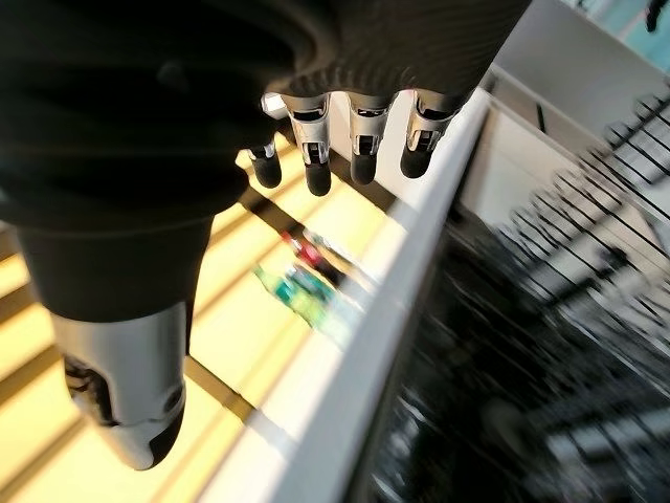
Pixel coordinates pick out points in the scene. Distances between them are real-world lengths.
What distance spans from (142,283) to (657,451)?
0.409m

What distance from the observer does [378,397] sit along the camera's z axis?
0.241 metres

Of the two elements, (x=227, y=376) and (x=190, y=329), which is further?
(x=227, y=376)

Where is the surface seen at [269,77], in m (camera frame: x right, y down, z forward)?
(-0.009, -0.036, 0.062)

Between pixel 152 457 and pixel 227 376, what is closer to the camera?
pixel 152 457

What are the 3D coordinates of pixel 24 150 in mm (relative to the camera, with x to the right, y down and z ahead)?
(-41, -16, 45)

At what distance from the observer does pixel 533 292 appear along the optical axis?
0.500 metres

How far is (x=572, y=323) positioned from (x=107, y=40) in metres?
0.607

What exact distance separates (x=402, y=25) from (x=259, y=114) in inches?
1.42

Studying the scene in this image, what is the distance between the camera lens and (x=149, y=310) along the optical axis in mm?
63

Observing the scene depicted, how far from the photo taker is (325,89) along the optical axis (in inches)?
3.69

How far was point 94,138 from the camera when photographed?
4.7 centimetres

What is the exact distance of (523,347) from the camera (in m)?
0.476

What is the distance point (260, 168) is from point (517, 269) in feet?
1.520

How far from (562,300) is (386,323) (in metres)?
0.356

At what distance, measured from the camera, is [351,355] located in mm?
246

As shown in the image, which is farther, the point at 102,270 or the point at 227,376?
the point at 227,376

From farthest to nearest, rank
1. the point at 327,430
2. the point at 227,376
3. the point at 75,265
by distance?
the point at 227,376
the point at 327,430
the point at 75,265

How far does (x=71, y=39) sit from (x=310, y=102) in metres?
0.098

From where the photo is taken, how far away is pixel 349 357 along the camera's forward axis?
0.245m

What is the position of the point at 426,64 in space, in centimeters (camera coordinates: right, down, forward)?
(2.7, -5.1, 8.3)

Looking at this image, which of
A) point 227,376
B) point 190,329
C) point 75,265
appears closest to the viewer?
point 75,265

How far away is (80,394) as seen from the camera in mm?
67
